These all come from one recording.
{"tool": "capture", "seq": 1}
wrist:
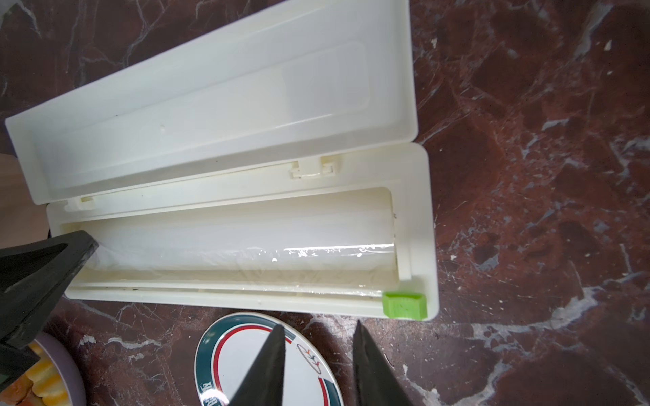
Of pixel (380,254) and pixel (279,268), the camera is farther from pixel (279,268).
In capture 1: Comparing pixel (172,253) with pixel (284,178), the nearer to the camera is pixel (284,178).
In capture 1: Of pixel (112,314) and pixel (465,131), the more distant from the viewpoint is pixel (112,314).
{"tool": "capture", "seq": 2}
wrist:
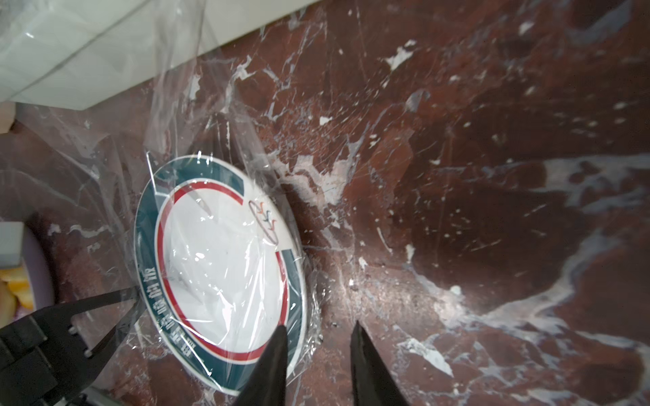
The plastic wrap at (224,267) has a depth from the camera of 0.188 m.
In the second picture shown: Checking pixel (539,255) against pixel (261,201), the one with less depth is pixel (539,255).
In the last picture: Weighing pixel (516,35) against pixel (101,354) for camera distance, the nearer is pixel (516,35).
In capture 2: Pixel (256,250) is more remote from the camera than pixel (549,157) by 0.068 m.
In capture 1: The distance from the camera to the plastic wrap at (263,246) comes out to 0.159 m.
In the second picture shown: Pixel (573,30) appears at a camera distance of 0.093 m.
